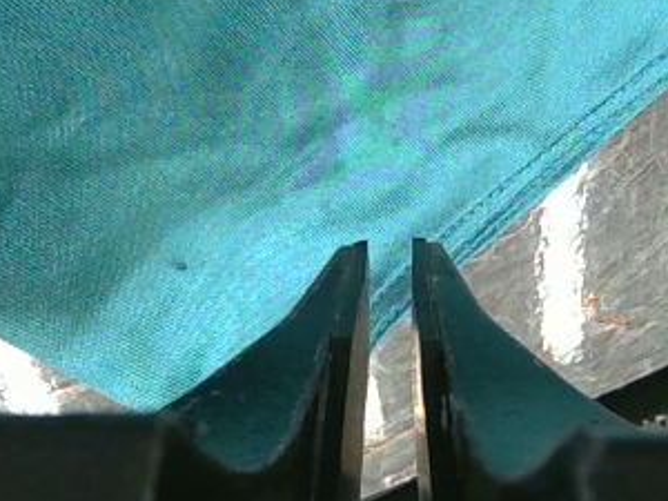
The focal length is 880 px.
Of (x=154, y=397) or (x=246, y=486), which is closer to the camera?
(x=246, y=486)

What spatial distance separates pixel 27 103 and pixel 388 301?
8.7 centimetres

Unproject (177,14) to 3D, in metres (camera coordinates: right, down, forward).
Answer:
(-0.025, -0.037, 0.137)

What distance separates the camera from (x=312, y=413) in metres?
0.08

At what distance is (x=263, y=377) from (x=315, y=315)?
0.071 ft

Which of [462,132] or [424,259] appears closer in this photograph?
[424,259]

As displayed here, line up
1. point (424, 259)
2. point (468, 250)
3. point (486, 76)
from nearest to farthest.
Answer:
point (424, 259) → point (486, 76) → point (468, 250)

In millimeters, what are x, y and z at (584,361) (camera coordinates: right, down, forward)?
(69, 30, 239)

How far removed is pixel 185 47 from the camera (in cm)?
14.1

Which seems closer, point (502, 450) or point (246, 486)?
point (246, 486)

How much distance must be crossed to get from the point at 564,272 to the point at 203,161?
0.10 metres

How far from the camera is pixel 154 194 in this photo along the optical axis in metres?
0.16

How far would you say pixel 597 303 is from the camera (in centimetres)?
22.6

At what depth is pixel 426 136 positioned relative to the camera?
0.17 meters

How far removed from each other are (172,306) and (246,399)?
8.7 cm

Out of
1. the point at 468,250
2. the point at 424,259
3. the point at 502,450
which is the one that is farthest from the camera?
the point at 468,250

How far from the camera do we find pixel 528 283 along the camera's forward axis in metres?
0.21

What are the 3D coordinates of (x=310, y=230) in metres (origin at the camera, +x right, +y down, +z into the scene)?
(-0.004, -0.004, 0.173)

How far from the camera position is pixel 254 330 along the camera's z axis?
181 mm

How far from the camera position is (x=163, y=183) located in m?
0.15

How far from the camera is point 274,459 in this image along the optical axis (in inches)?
2.57

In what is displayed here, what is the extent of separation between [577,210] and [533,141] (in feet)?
0.10

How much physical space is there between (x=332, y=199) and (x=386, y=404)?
0.07 metres
